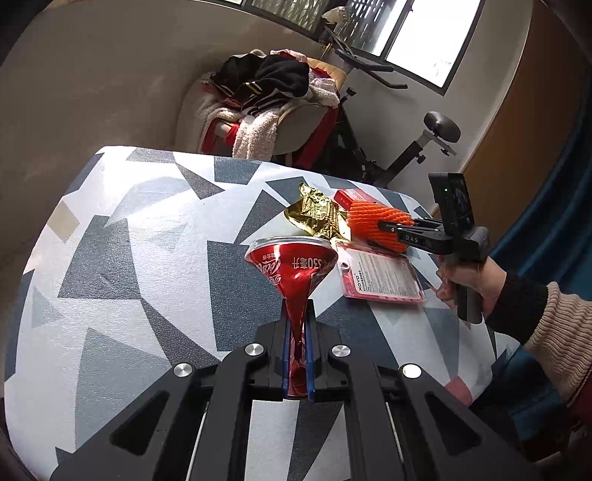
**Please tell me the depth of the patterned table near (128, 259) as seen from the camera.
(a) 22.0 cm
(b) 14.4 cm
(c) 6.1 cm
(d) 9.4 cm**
a

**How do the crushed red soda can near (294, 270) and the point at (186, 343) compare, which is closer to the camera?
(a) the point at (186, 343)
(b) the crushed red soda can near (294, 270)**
b

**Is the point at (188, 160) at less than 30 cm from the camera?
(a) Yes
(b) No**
b

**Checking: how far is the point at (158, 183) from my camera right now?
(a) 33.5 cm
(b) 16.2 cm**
a

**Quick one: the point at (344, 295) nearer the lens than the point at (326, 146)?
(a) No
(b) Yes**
b

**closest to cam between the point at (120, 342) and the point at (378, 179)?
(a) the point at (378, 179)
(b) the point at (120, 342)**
b

